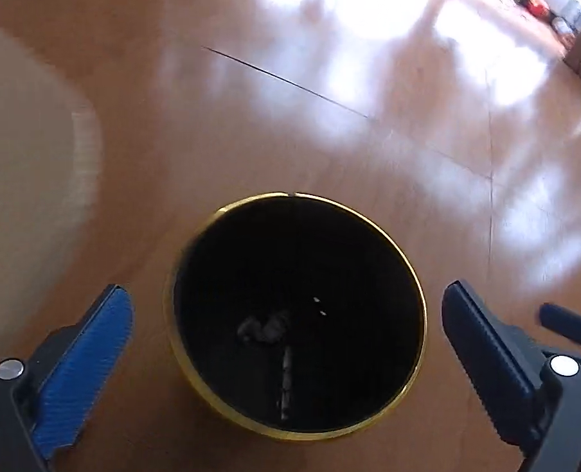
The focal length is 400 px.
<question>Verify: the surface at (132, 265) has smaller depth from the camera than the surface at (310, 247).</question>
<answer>No.</answer>
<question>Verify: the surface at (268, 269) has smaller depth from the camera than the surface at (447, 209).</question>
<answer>Yes.</answer>
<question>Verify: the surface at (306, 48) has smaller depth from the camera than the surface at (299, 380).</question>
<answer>No.</answer>
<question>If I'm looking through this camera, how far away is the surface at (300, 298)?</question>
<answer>The surface at (300, 298) has a depth from the camera of 55.0 cm.</answer>
